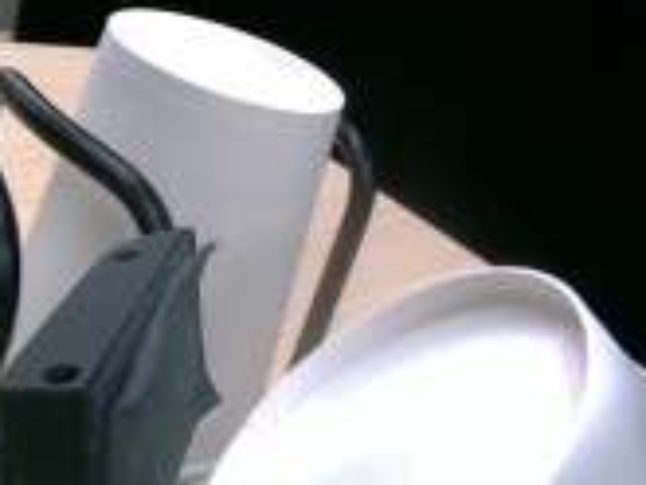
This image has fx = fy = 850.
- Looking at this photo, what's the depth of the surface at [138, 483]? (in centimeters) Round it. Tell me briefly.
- Looks like 8 centimetres.
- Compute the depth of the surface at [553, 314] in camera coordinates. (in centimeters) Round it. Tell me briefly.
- 10 centimetres or so.
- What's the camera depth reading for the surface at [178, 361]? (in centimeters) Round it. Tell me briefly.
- Looks like 9 centimetres.
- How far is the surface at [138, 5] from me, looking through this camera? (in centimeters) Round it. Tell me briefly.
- Its depth is about 155 centimetres.
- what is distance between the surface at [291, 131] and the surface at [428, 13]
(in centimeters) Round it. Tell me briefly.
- Around 113 centimetres.
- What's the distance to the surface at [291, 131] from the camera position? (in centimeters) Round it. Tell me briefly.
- Around 18 centimetres.
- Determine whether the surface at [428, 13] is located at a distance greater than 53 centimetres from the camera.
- yes
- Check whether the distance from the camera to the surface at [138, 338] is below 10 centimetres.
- yes
